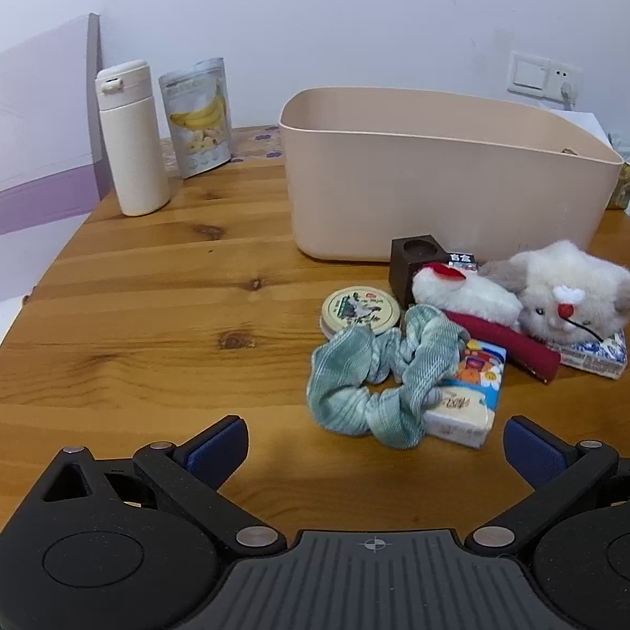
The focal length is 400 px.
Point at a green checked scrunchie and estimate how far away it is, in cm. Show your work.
Location: (357, 356)
Edge pixels: (347, 434), (413, 306)
Size in the image = √((413 - 347)² + (434 - 306)²) = 144 px
Physical size ≈ 8.1 cm
Depth = focal length × physical size / size in the image = 400 × 8.1 / 144 = 22.5 cm
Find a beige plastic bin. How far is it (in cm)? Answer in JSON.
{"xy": [381, 163], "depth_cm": 25.9}
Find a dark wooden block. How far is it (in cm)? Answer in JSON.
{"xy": [414, 251], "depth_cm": 28.4}
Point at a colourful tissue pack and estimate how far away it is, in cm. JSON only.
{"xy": [462, 419], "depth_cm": 20.2}
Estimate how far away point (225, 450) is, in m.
0.122
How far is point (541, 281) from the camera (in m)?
0.233
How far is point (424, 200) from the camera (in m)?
0.281
